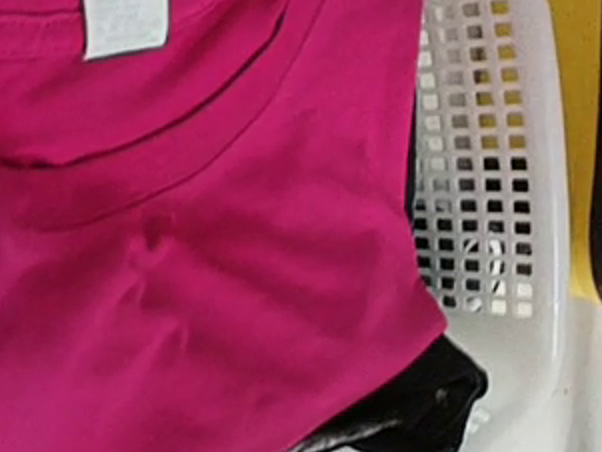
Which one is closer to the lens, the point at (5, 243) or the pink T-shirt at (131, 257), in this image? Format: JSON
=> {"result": "point at (5, 243)"}
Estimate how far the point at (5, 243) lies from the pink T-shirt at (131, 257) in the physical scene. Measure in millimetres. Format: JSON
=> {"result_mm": 59}
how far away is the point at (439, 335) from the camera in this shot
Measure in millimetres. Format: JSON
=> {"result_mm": 320}
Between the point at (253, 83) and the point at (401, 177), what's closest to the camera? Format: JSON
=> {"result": "point at (253, 83)"}
